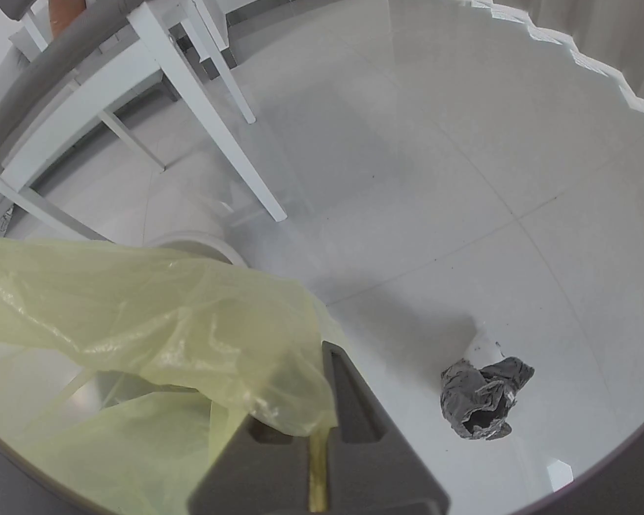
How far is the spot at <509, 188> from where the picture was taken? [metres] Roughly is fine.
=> Estimated at 0.41 metres.
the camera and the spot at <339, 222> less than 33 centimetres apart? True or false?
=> False
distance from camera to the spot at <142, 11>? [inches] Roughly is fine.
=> 5 inches from the camera.
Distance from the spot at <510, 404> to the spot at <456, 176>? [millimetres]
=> Close to 401 millimetres.
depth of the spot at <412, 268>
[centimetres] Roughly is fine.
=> The spot at <412, 268> sits about 41 centimetres away.
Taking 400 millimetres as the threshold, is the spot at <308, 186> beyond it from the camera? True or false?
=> True
